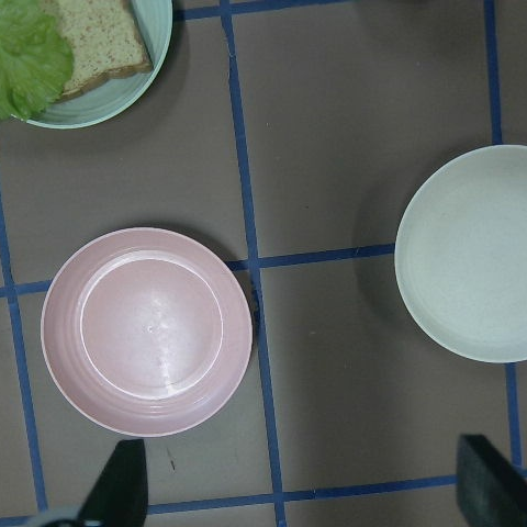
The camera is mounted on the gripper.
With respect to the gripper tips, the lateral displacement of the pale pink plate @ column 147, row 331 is thirteen centimetres to the left.
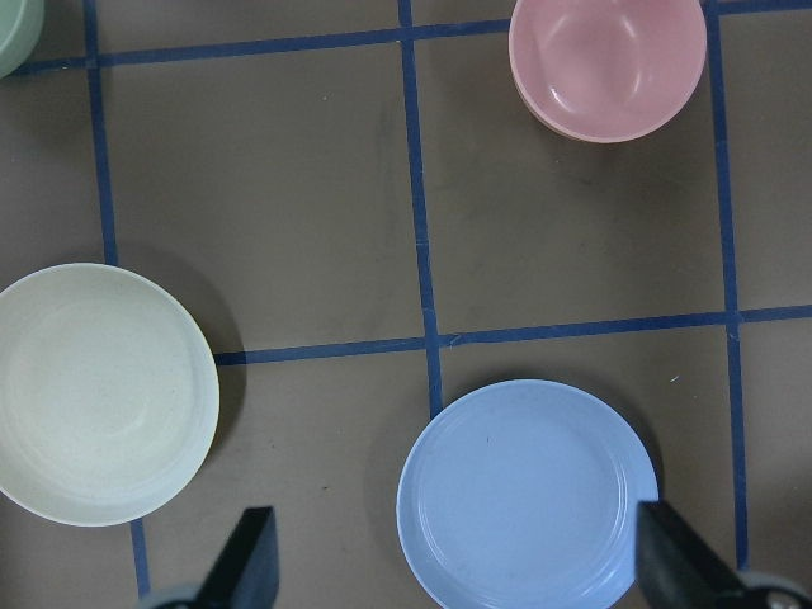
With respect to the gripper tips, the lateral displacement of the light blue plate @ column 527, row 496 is eight centimetres to the right.
